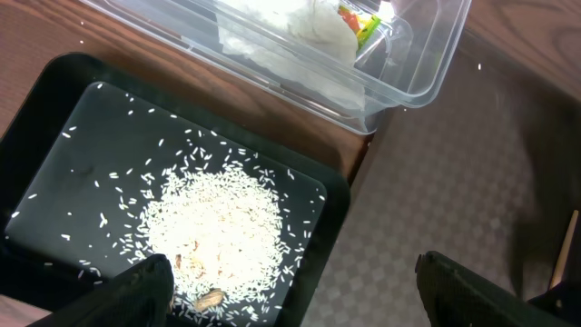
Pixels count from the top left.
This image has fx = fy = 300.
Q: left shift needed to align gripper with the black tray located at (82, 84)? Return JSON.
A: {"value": true}
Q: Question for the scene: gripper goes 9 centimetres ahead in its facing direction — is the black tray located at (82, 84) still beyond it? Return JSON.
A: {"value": true}
